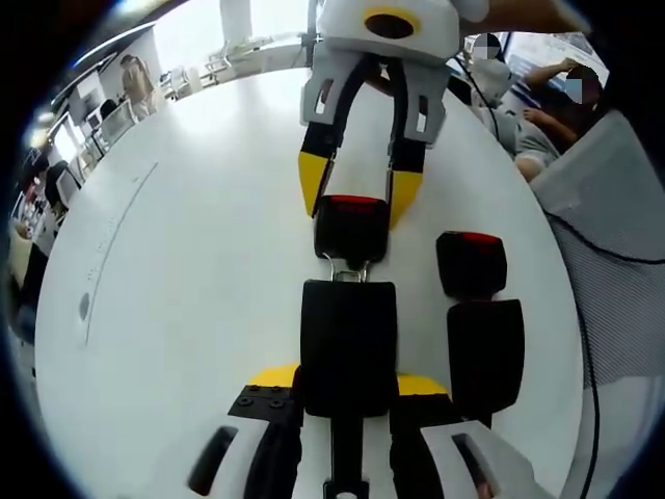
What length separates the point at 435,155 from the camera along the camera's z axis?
219mm

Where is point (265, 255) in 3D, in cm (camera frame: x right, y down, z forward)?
(-5.6, -0.7, 15.5)

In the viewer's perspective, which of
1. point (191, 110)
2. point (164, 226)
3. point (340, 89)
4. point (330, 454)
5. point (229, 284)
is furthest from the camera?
point (191, 110)

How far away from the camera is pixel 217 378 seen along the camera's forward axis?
114 millimetres

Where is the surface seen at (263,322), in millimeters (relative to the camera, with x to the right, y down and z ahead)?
(-51, 38, 134)

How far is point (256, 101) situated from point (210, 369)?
0.410 metres

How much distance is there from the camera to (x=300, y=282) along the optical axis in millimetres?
147

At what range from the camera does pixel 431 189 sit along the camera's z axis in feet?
0.627

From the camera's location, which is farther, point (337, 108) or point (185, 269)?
point (185, 269)

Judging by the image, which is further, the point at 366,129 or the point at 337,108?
the point at 366,129

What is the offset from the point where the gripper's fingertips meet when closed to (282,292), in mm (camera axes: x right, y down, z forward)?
(-43, -40, 28)

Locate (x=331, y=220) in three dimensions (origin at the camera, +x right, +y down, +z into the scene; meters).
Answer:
(-0.006, -0.029, 0.143)

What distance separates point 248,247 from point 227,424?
0.129 metres

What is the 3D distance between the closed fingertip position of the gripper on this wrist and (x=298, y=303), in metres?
0.052

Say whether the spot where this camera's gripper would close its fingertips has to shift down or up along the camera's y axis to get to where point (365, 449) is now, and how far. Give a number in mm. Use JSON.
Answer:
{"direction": "down", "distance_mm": 53}

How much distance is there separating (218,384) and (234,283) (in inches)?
2.86

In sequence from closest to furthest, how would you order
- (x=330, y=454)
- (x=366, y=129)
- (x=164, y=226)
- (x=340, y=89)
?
(x=330, y=454)
(x=340, y=89)
(x=164, y=226)
(x=366, y=129)

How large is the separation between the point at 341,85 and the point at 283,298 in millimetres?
153

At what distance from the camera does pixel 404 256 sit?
0.158 m

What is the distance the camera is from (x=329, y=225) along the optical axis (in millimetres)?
143

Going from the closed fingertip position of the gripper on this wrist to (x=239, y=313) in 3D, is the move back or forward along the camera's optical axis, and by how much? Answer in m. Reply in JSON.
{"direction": "forward", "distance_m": 0.020}

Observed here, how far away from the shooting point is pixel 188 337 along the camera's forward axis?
125 mm

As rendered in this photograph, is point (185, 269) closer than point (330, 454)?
No

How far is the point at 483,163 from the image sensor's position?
0.732 feet

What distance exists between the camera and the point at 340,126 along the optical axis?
130 millimetres

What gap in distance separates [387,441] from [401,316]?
3.28 inches

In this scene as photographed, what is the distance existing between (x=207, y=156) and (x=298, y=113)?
0.140m
